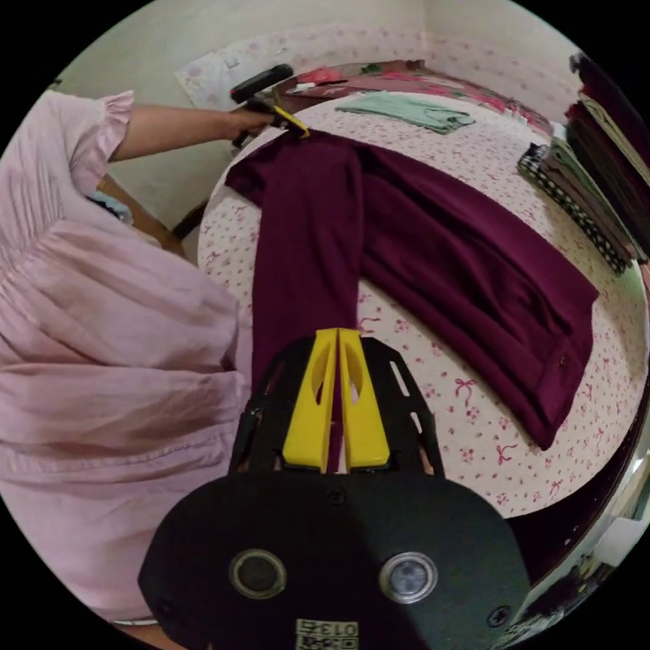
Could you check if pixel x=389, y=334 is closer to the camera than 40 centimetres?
Yes
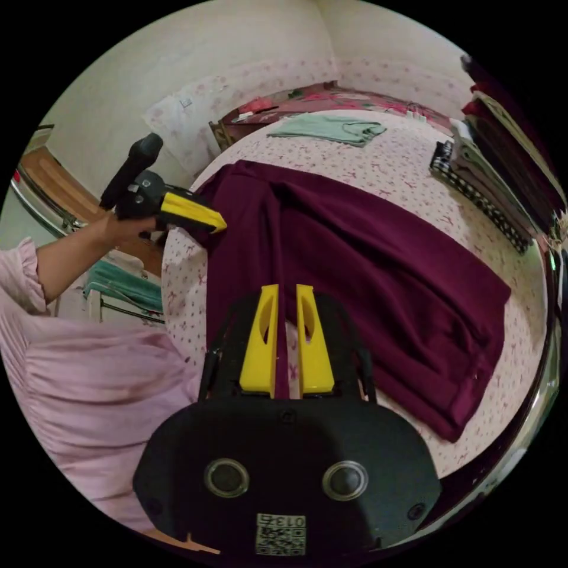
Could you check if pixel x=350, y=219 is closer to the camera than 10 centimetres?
No
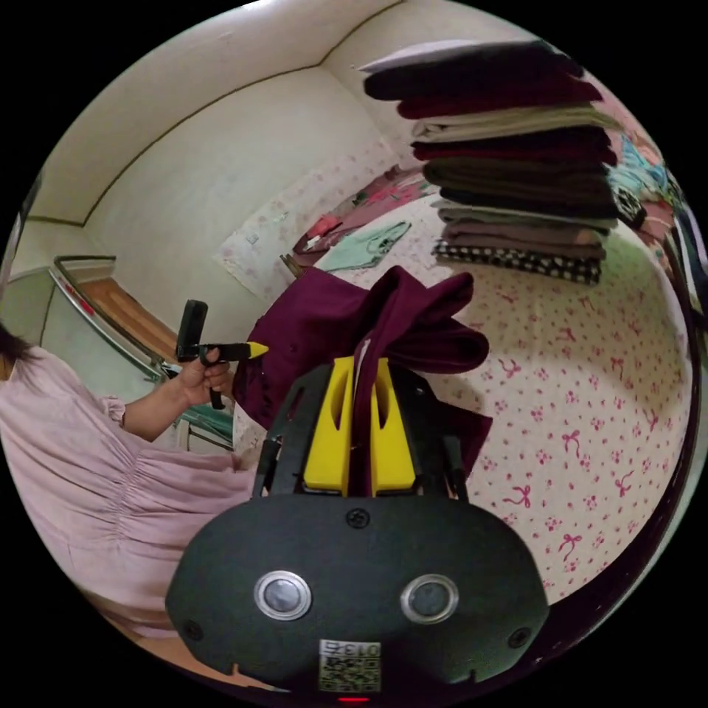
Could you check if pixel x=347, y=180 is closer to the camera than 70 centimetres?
No
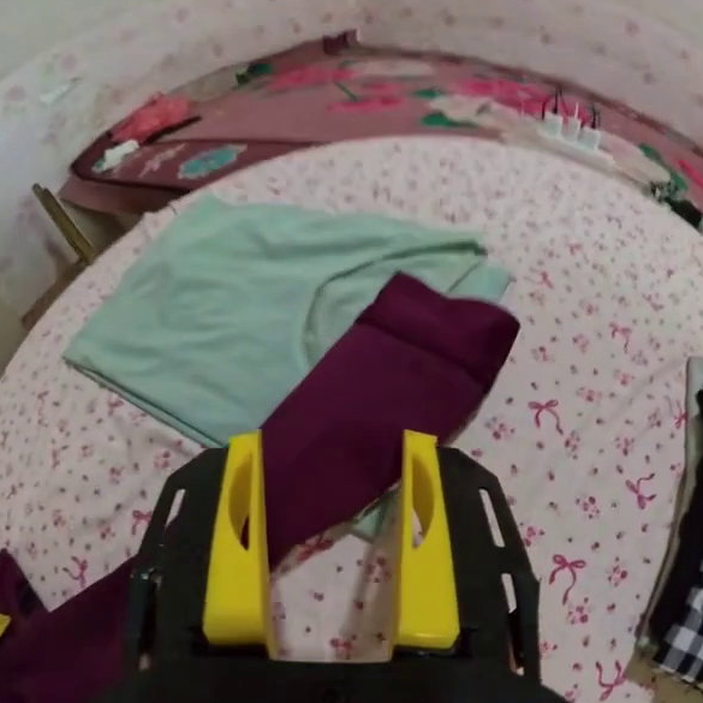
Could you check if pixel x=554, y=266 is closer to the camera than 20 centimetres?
No
